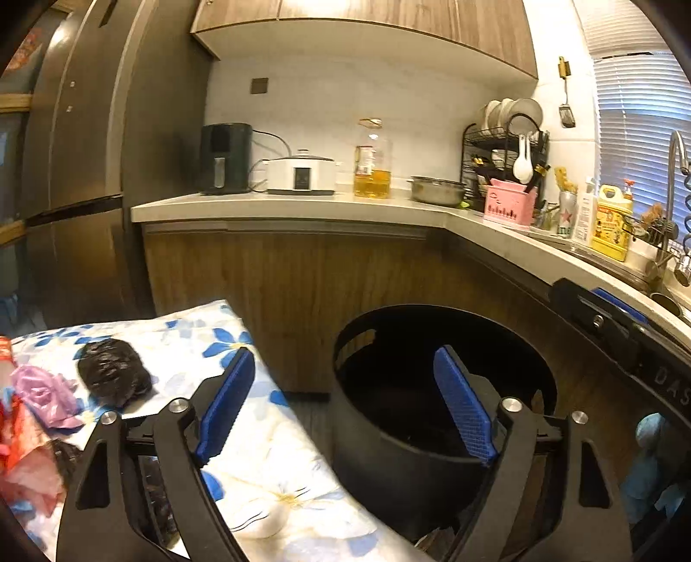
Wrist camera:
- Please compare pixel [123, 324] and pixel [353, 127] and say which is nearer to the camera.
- Pixel [123, 324].
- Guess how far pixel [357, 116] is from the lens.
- About 108.0 centimeters.
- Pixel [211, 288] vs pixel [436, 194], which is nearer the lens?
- Pixel [211, 288].
